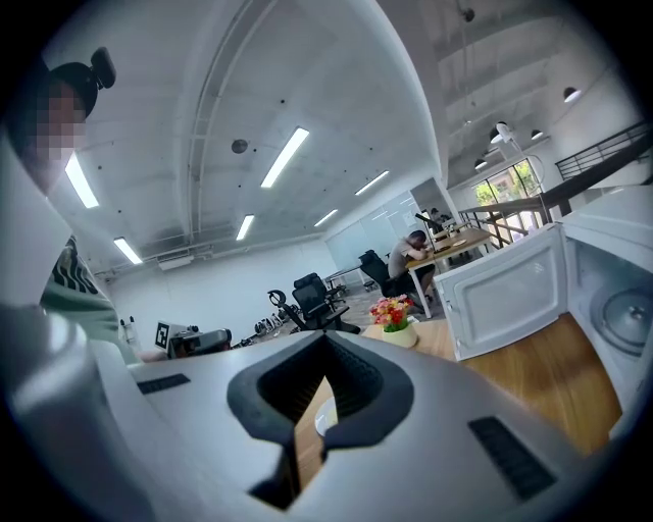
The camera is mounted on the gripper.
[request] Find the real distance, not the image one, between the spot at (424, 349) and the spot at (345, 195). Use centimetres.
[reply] It's about 626.0 centimetres.
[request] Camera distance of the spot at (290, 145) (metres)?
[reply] About 1.763 metres from the camera.
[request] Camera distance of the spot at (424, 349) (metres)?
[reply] Roughly 0.417 metres.
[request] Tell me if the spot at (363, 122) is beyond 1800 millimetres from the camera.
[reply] yes
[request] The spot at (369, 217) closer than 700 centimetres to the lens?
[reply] yes
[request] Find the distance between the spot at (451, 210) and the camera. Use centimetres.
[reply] The camera is 377.6 centimetres from the spot at (451, 210).
